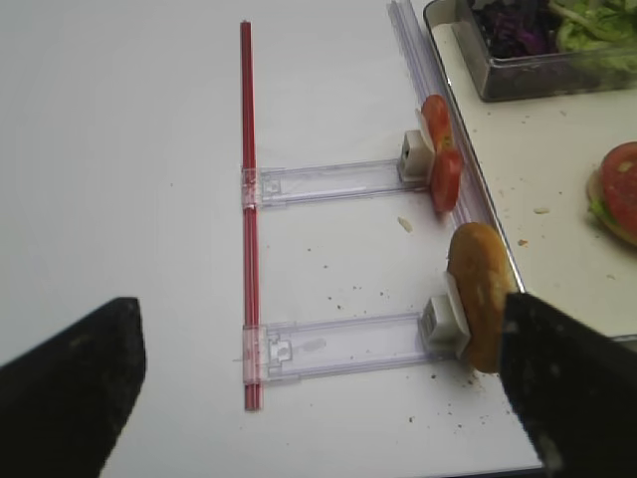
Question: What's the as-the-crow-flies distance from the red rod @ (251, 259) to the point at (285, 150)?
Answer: 0.110 m

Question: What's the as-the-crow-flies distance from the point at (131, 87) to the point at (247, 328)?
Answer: 0.282 m

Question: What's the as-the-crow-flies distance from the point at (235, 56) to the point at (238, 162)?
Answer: 0.142 m

